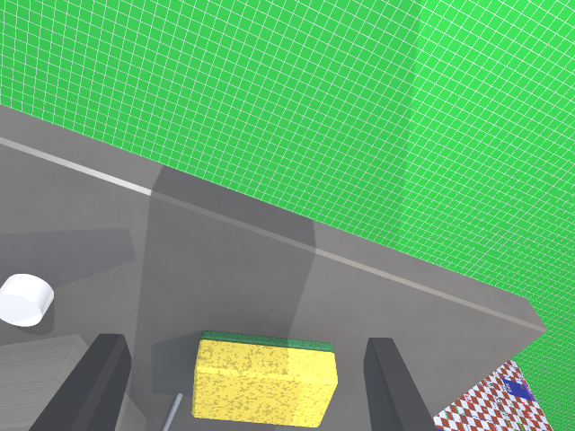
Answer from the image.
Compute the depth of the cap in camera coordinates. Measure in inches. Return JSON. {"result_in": 8.7}
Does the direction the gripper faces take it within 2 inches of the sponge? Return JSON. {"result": false}
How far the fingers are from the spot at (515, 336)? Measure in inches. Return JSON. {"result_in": 8.4}
